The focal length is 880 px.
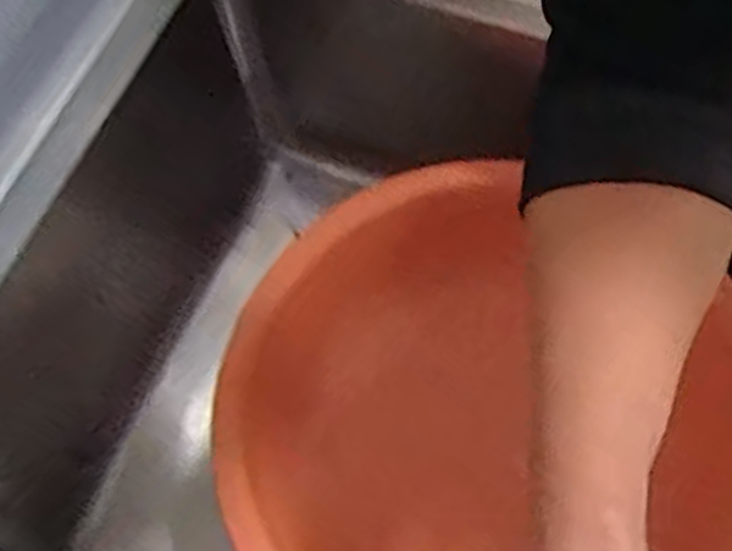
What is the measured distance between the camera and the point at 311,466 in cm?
61.9

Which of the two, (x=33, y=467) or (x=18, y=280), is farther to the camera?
(x=33, y=467)

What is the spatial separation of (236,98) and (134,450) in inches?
11.39

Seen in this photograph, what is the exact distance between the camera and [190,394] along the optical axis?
0.749 m

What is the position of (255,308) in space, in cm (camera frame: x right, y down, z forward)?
(-7.3, 2.3, 60.8)

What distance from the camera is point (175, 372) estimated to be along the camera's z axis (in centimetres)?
73.6

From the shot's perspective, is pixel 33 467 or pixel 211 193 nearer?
pixel 33 467

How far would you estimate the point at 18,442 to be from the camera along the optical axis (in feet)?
2.091

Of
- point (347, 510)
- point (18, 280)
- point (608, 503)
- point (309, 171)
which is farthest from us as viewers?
point (309, 171)

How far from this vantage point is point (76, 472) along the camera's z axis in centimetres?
72.1

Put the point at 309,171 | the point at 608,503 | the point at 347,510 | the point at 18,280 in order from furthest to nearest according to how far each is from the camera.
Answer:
1. the point at 309,171
2. the point at 347,510
3. the point at 18,280
4. the point at 608,503

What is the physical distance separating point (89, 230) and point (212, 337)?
0.189m

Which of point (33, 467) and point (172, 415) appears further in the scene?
point (172, 415)

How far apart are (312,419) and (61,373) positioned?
18.3 centimetres

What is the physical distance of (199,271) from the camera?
77.1cm

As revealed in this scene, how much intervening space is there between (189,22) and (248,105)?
115 millimetres

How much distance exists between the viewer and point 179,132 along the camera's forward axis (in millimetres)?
670

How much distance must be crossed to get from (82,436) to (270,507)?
192 millimetres

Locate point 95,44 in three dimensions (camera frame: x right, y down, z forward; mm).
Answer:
(-172, -148, 599)

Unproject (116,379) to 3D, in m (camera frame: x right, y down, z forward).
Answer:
(-0.196, 0.083, 0.729)

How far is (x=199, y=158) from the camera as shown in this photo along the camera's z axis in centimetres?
70.6

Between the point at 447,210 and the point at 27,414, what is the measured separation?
1.071 feet

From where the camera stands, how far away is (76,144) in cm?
56.7
